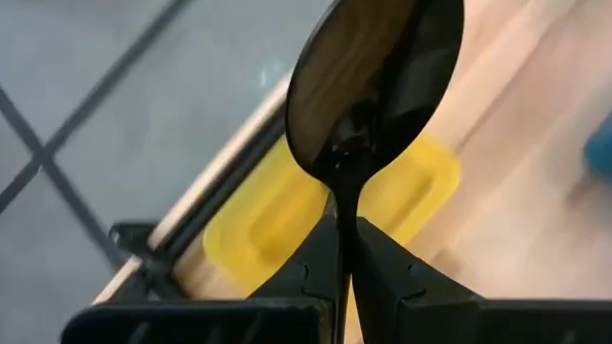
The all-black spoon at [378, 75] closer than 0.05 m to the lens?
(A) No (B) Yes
(A)
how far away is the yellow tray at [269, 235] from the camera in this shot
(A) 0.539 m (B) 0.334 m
(B)
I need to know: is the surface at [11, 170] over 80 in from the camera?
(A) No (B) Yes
(A)
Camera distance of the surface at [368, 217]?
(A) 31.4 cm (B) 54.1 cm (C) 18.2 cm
(A)
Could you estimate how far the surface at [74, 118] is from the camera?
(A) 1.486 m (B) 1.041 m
(A)
